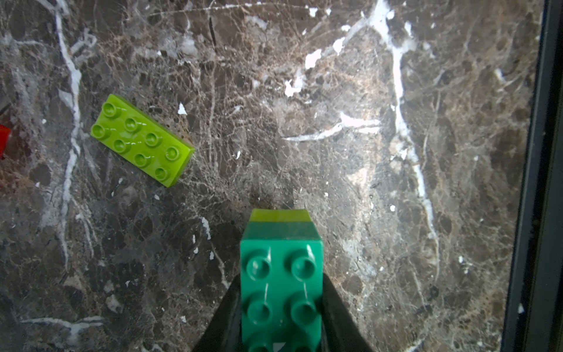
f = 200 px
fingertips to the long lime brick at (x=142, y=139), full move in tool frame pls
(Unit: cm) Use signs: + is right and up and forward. [-9.4, +4.4, +7.0]
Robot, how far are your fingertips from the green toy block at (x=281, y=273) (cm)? 3.1
